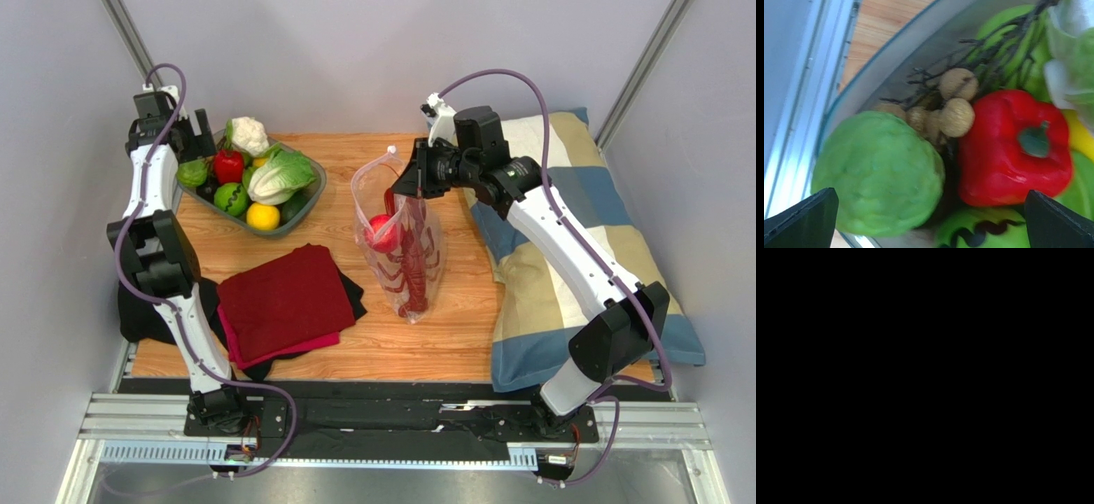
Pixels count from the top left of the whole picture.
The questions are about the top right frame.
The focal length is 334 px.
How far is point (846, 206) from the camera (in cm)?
17.4
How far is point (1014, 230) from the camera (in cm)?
23.3
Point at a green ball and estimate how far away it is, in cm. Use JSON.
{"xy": [878, 173], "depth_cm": 17.0}
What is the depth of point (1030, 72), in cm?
20.8
